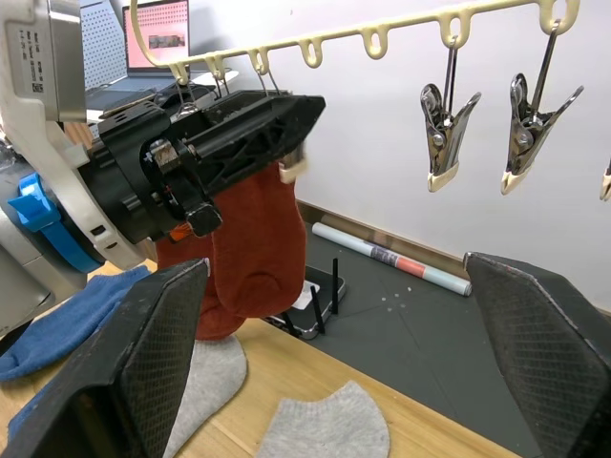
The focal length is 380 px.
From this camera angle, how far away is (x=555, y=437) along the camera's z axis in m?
0.068

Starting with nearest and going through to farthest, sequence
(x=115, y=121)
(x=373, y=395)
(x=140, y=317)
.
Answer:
1. (x=140, y=317)
2. (x=115, y=121)
3. (x=373, y=395)

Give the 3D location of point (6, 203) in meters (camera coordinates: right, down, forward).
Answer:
(-0.111, -0.008, 0.136)

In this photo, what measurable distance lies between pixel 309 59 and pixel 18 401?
40.7 centimetres

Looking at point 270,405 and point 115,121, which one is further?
point 270,405

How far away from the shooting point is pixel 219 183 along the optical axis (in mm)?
161

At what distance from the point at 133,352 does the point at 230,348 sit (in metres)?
0.307

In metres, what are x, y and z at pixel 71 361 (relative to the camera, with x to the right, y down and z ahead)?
(-0.039, 0.022, 0.061)

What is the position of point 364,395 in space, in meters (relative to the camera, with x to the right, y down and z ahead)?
(0.047, 0.138, 0.303)

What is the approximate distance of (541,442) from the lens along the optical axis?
72mm

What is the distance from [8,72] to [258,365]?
0.289 metres

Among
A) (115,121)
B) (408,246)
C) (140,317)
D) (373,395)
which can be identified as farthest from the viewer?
(408,246)

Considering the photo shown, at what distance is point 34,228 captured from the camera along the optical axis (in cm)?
13.6

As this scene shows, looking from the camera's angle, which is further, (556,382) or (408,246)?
(408,246)

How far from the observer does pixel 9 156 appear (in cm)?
15.1

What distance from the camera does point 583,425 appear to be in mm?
61

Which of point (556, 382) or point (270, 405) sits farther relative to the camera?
point (270, 405)

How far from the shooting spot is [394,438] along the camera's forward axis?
278mm

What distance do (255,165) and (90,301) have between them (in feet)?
1.185

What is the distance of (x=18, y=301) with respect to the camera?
14.5cm

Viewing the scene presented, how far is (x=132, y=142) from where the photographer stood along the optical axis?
0.496 feet

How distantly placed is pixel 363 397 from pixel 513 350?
0.246m
